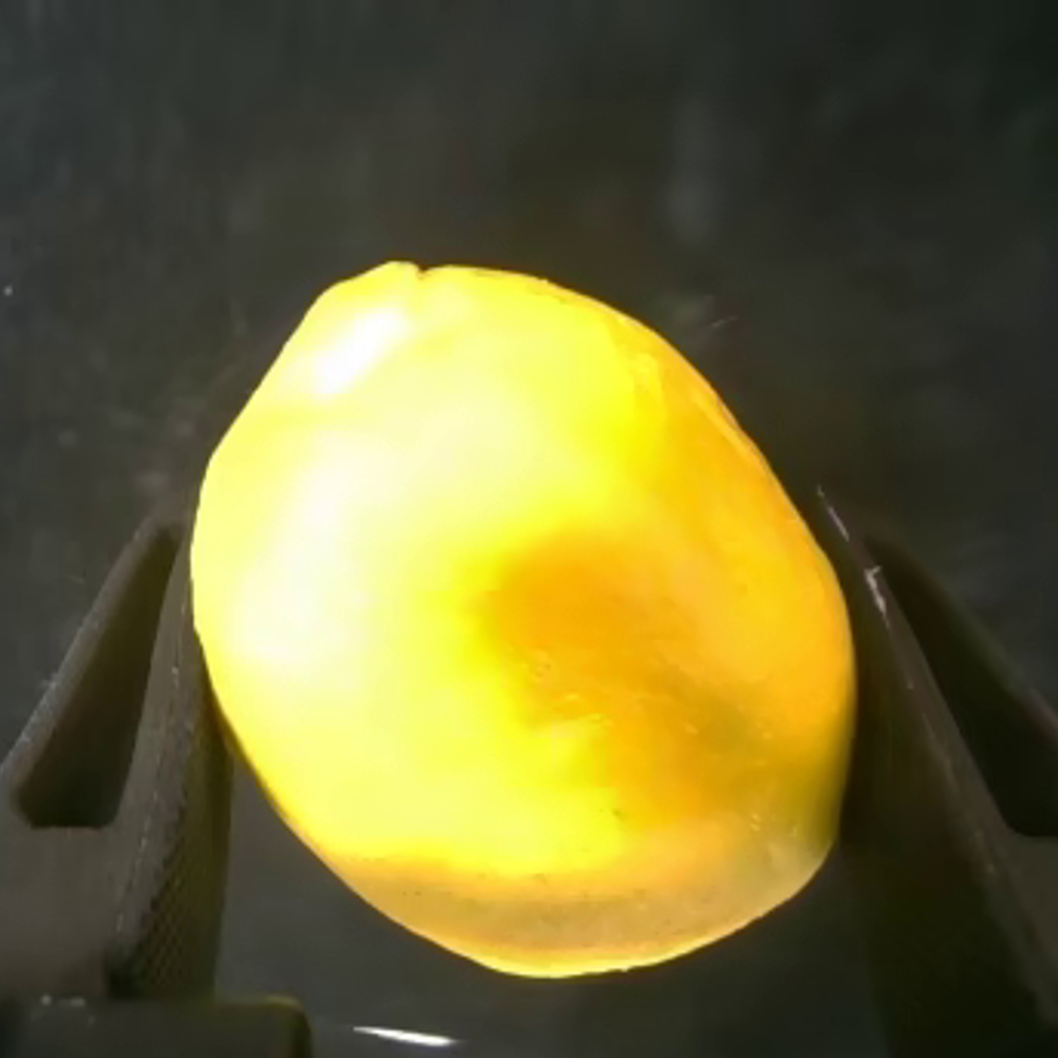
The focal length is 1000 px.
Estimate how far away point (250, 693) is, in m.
0.097
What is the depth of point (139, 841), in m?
0.085
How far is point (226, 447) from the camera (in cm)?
10.6
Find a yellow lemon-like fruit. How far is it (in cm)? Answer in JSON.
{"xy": [518, 598], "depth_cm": 8.8}
